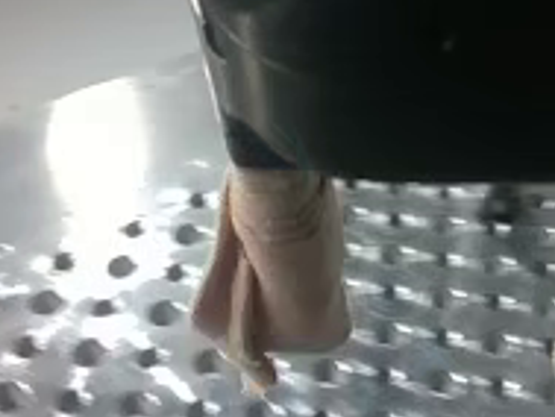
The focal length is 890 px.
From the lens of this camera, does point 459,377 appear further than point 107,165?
No

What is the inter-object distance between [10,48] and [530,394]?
0.203 meters

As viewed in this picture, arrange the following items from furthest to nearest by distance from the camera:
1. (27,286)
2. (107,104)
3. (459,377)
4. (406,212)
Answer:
(107,104) > (406,212) > (27,286) > (459,377)

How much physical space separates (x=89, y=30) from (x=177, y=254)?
0.112 m

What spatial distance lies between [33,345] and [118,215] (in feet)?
0.153

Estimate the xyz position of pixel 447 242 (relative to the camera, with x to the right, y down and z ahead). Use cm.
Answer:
(4.8, 0.9, 24.8)

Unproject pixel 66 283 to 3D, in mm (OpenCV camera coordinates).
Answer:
(-53, 19, 235)

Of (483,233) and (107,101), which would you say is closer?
(483,233)

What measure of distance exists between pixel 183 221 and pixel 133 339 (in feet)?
0.137

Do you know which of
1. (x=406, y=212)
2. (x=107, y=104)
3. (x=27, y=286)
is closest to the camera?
(x=27, y=286)

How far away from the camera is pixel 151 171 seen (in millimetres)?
266

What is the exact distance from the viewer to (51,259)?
0.789ft

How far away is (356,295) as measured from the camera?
0.233 m

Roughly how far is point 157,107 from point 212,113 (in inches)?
0.67

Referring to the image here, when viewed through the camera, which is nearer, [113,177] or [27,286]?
[27,286]

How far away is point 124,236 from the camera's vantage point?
0.248 meters

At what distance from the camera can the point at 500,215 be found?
256 millimetres

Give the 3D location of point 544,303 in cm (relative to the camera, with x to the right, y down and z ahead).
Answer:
(7.1, 2.5, 23.2)

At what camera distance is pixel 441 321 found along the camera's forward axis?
0.226 m

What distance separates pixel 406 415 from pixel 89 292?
0.086m

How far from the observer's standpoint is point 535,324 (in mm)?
226

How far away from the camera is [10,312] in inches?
8.97

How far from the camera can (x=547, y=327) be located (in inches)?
8.85
